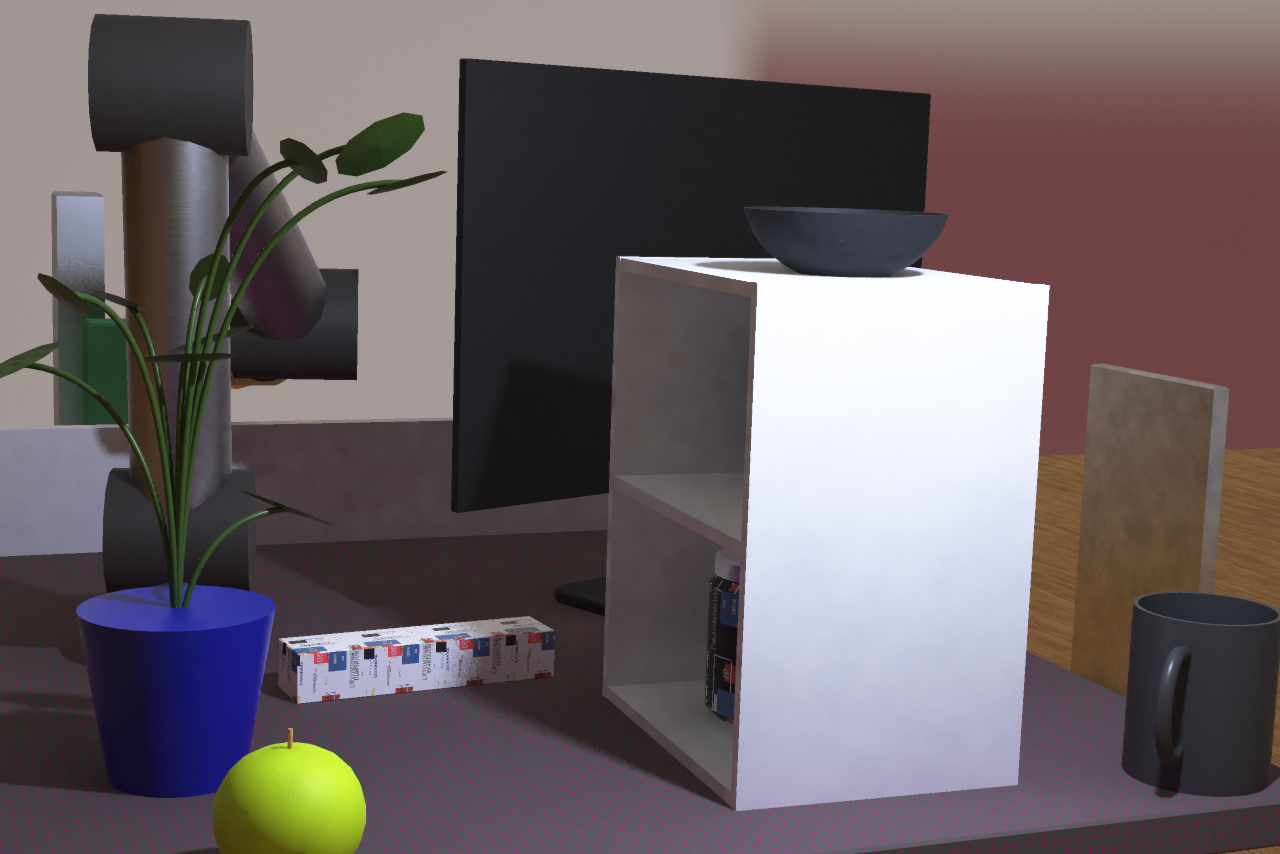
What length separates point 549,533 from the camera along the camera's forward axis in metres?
1.888

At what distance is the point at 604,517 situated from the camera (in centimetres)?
191.4

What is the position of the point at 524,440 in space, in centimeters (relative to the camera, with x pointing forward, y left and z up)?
(145.7, 9.0, -1.0)

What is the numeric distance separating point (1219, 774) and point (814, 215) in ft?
1.389

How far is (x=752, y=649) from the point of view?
108.8 cm

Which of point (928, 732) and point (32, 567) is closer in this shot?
point (928, 732)

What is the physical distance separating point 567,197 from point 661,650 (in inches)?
14.41

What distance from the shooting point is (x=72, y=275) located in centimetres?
260.3

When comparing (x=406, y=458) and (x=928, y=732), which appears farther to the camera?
(x=406, y=458)

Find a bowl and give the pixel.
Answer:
[845, 238]

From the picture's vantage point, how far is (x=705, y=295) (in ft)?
4.268

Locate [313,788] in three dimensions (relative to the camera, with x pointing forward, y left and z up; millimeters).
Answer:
(938, 163, -180)

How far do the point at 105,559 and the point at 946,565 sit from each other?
59.6cm

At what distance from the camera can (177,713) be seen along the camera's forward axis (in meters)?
1.075

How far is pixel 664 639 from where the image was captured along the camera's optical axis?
132.8 cm

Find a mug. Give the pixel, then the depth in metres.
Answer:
[1201, 693], 1.146 metres

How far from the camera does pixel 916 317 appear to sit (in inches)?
43.01

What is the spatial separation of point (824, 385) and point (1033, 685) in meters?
0.420

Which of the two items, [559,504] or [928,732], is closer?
[928,732]
